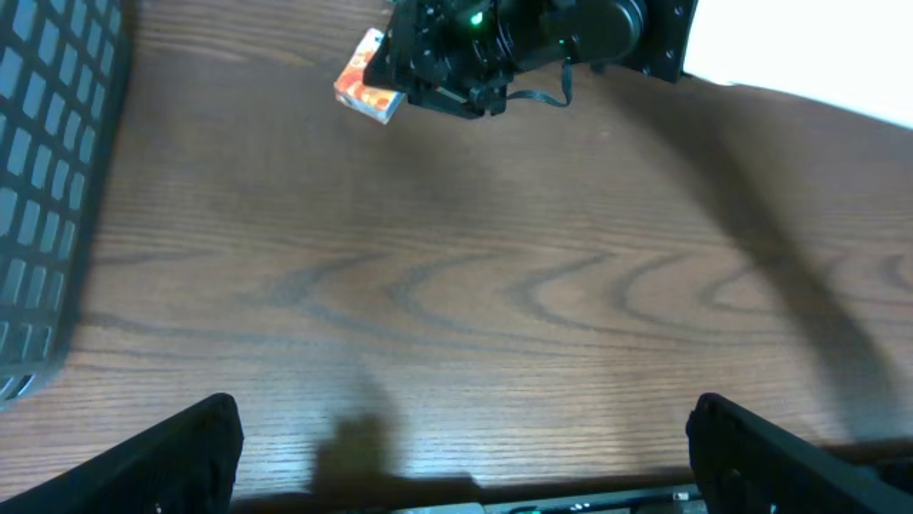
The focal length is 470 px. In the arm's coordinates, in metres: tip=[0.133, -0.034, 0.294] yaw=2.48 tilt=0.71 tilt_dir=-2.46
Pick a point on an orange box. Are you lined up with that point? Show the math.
Orange box: at (375, 102)
Where the gripper would land if lowered straight down: (386, 381)
Error right in the image ≈ -0.023 m
Error up in the image ≈ 0.239 m
Image right, in the arm's axes = (cos(yaw), sin(yaw)) = (cos(2.48), sin(2.48)) = (-0.789, 0.614)
Image up, in the arm's axes = (-sin(yaw), cos(yaw)) = (-0.614, -0.789)
Move = error right · image right + error up · image up = -0.023 · (-0.789, 0.614) + 0.239 · (-0.614, -0.789) = (-0.129, -0.203) m
Goal = tip + move = (0.133, -0.034) + (-0.129, -0.203) = (0.004, -0.237) m
Length of the move = √((-0.129)² + (-0.203)²) = 0.241 m
Lined up (within 0.02 m)? 0.241 ≥ 0.02, so no
